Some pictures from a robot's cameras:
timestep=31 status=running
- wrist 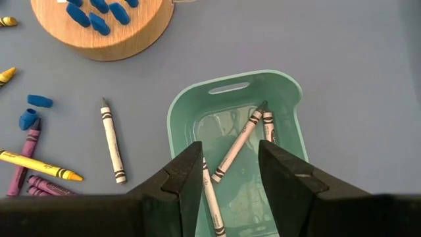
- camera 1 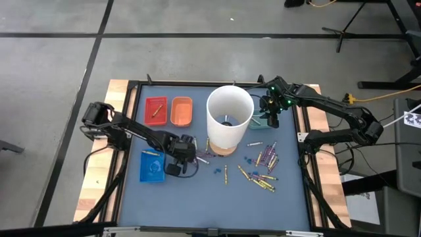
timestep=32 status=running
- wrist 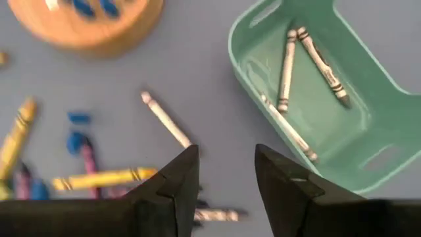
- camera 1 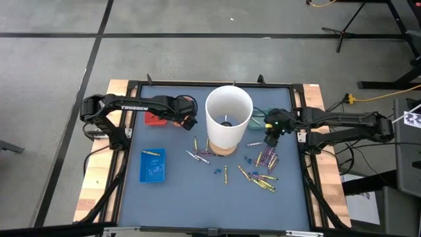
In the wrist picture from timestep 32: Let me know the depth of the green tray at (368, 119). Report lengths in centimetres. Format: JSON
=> {"result_cm": 20.5}
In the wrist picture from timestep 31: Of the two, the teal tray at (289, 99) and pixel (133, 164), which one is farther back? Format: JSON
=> {"result": "pixel (133, 164)"}
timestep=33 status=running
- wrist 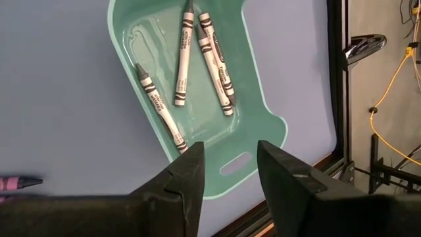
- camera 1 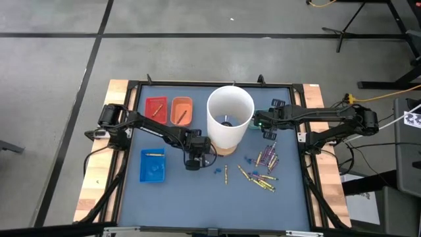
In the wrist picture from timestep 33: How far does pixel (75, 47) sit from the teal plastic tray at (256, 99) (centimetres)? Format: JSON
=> {"result_cm": 15.2}
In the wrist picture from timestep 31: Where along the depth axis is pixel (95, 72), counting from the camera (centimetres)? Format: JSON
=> {"result_cm": 23.4}
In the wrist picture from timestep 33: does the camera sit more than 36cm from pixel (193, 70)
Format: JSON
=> {"result": false}
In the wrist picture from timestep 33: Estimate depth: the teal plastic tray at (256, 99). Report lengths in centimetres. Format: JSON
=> {"result_cm": 20.4}
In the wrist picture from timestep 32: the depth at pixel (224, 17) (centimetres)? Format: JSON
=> {"result_cm": 22.0}
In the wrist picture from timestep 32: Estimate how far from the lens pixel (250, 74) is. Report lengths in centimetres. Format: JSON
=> {"result_cm": 21.5}
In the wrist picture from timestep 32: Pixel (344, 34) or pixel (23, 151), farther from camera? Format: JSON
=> {"result": "pixel (23, 151)"}
